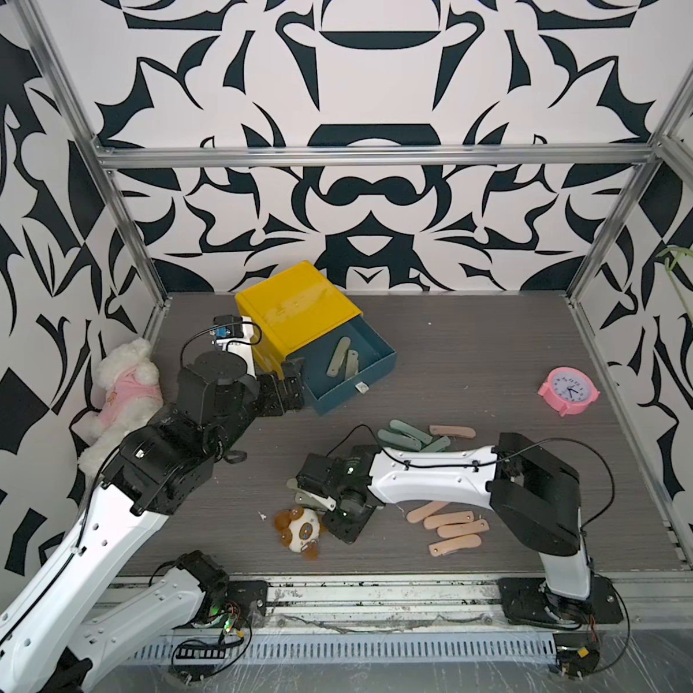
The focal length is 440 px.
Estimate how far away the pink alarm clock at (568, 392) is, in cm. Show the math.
Actual size ≈ 12.0 cm
Edge pixels: (551, 409), (586, 374)
Apparent size = √((586 − 551)² + (409 − 374)²) = 49 px
Distance from the camera = focal length × actual size ÷ apparent size = 440 × 12.0 ÷ 49 = 107.8 cm
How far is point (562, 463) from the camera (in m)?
0.521
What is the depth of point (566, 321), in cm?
120.0
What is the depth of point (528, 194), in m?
1.041
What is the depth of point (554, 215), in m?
1.085
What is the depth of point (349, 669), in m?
0.701
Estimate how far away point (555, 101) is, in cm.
87.7
